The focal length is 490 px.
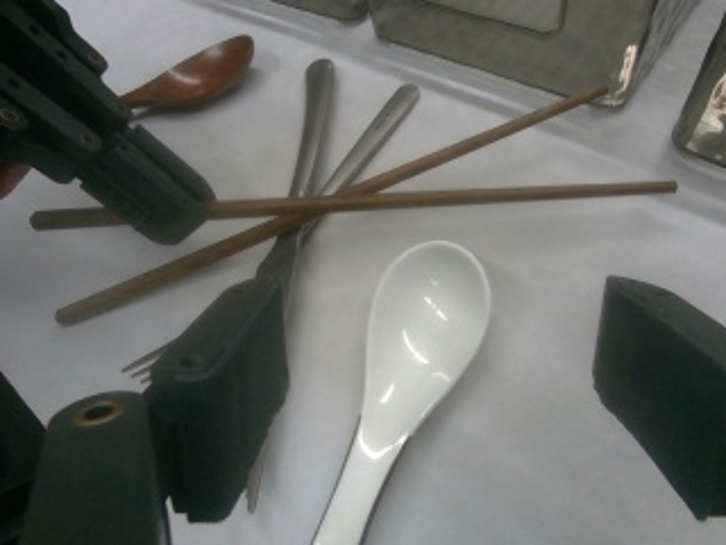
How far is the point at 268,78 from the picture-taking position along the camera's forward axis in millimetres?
291

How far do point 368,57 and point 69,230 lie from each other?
18.3 cm

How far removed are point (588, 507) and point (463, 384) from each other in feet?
0.176

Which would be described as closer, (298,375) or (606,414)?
(606,414)

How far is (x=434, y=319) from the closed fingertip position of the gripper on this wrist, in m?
0.064

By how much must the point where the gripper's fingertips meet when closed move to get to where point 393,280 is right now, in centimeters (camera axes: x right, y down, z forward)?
(-0.5, -0.4, 6.9)

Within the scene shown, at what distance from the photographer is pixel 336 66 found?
0.285m

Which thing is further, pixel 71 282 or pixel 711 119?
pixel 71 282

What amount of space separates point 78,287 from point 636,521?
0.241m

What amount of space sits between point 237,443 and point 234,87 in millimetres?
262

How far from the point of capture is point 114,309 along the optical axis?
0.223m

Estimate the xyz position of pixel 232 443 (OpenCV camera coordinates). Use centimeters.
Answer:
(-1.9, 2.5, 7.2)

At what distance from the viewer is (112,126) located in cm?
18.2

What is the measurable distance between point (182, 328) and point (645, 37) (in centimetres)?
22.7

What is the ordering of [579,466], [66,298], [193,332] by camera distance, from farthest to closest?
1. [66,298]
2. [579,466]
3. [193,332]

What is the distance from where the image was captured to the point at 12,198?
27.7cm

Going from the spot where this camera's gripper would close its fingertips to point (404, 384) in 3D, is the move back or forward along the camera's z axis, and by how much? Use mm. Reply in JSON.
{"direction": "forward", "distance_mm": 54}

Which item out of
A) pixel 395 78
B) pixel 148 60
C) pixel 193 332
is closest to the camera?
pixel 193 332

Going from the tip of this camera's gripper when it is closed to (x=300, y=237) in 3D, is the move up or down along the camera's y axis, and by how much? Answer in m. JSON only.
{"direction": "up", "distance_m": 0.022}

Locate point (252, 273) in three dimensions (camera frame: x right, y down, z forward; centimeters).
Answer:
(-4.7, 0.0, 21.8)

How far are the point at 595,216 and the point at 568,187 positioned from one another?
17mm

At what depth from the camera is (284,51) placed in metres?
0.303

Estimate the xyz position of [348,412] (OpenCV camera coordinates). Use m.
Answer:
(-0.005, 0.050, 0.177)

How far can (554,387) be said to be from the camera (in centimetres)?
16.6

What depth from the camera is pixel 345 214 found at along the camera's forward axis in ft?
0.739

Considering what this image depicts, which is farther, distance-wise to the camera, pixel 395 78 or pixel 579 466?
pixel 395 78

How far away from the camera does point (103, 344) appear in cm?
21.4
